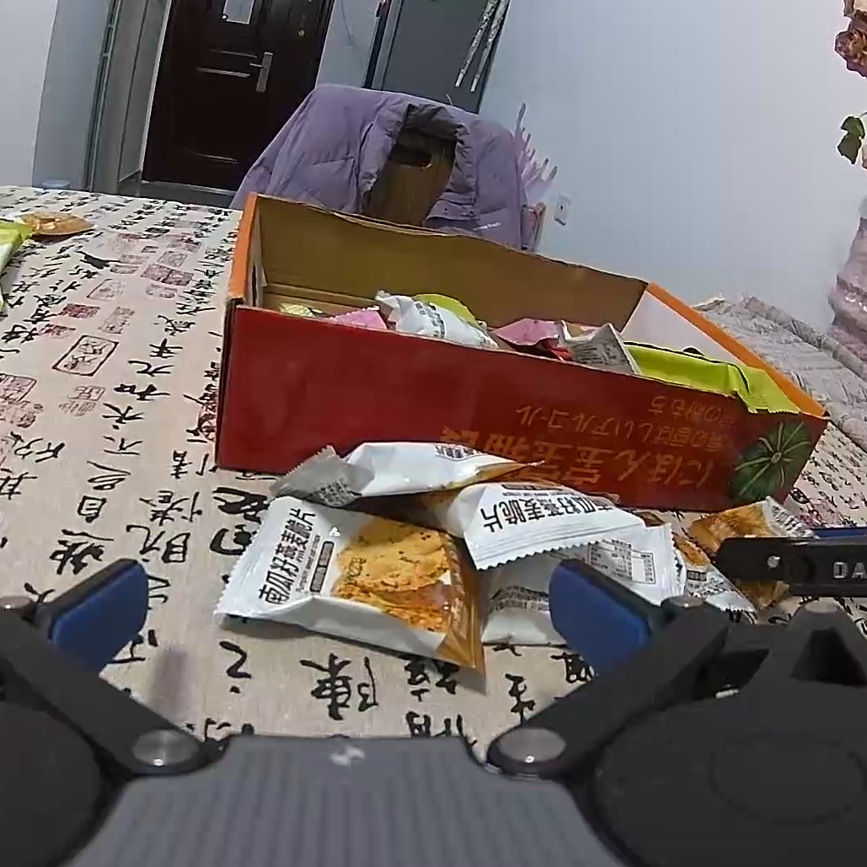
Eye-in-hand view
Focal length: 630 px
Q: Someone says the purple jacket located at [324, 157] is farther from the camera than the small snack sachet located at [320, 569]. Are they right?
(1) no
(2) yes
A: 2
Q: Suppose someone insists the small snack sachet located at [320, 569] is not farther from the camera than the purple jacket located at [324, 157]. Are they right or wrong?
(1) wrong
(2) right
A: 2
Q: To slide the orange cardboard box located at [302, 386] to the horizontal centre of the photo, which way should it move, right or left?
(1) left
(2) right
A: 2
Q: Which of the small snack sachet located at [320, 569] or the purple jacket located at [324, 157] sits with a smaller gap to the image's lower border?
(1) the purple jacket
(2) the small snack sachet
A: 2
